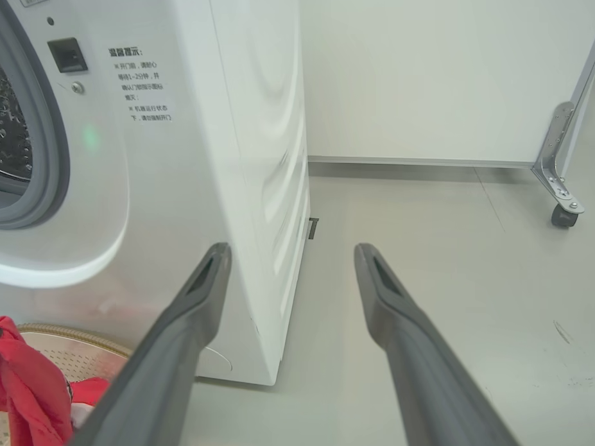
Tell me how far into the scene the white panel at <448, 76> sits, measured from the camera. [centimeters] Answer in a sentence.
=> The range from the camera to the white panel at <448, 76> is 78.1 cm.
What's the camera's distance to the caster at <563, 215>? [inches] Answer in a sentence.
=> The range from the camera to the caster at <563, 215> is 29.6 in.
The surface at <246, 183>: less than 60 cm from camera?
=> yes
